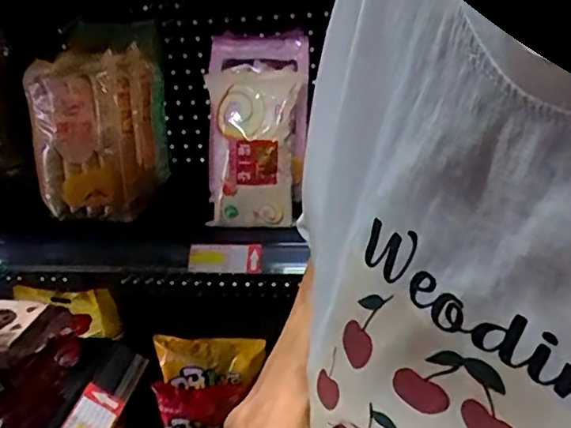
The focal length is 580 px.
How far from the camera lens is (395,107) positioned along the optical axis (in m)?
0.274

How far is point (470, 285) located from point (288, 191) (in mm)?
510

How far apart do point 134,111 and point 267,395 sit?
50.3 cm

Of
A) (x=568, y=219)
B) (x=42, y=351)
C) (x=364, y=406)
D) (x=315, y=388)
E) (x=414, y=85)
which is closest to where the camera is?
(x=568, y=219)

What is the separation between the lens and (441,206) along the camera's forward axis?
0.795 ft

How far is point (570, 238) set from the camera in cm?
19.0

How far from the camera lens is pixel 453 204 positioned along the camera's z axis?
237 mm

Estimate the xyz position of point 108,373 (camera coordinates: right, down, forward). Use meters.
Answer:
(-0.169, 0.153, 0.558)

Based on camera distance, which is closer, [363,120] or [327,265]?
[363,120]

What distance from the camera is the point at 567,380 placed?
20.7 cm

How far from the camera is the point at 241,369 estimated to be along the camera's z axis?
3.427 ft

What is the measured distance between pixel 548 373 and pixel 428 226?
0.074m

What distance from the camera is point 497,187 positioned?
216mm

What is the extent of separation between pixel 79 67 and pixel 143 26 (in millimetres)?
136

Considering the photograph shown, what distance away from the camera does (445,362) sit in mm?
246

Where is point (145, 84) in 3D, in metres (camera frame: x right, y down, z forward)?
(-0.188, -0.175, 0.787)

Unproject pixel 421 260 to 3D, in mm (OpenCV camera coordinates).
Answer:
(60, 21, 254)

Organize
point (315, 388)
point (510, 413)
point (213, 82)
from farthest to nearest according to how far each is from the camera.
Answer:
1. point (213, 82)
2. point (315, 388)
3. point (510, 413)

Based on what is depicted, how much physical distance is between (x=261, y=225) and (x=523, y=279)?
539mm

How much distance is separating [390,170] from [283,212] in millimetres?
461

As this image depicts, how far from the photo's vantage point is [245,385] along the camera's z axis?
101.1cm

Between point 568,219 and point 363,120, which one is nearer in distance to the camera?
point 568,219

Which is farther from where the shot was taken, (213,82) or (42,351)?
(213,82)
